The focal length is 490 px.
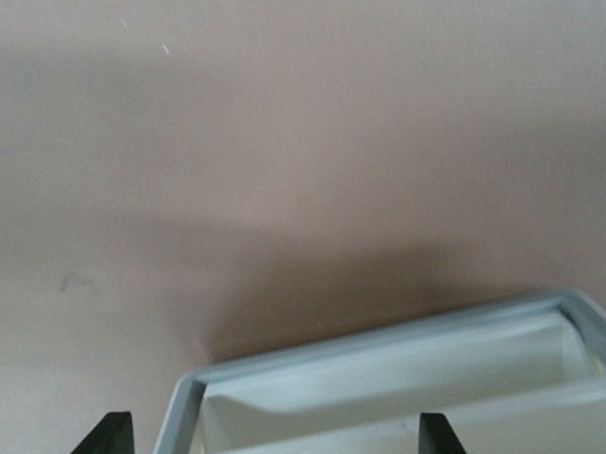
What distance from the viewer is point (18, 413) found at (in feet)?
1.282

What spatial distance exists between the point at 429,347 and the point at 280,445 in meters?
0.120

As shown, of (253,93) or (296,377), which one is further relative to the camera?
(296,377)

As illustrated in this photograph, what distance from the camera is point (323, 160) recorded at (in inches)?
11.83

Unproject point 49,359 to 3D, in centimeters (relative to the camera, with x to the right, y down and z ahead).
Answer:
(-19.4, 10.1, 36.8)

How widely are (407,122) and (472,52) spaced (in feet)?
0.165

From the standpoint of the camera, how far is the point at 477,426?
261mm

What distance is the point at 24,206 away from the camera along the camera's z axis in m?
0.320

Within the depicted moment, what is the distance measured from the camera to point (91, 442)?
12.8 centimetres

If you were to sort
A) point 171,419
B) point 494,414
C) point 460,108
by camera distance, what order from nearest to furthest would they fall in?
1. point 494,414
2. point 460,108
3. point 171,419

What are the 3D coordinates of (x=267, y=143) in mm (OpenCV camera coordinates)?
(-22, -50, 298)

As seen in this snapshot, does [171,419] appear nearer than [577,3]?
No

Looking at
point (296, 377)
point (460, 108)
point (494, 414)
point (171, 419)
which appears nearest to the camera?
point (494, 414)

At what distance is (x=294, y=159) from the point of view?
30.1 cm

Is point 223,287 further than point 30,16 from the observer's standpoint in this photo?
Yes

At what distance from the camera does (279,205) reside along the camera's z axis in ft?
1.026

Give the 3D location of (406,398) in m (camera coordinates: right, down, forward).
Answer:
(0.072, 0.119, 0.332)

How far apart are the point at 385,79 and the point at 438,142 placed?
4.9 centimetres

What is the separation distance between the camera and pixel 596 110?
283 millimetres

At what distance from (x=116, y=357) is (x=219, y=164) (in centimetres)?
17.6

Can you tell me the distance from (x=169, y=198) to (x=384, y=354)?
177mm

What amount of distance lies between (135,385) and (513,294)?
0.291m

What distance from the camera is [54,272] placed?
33.8cm
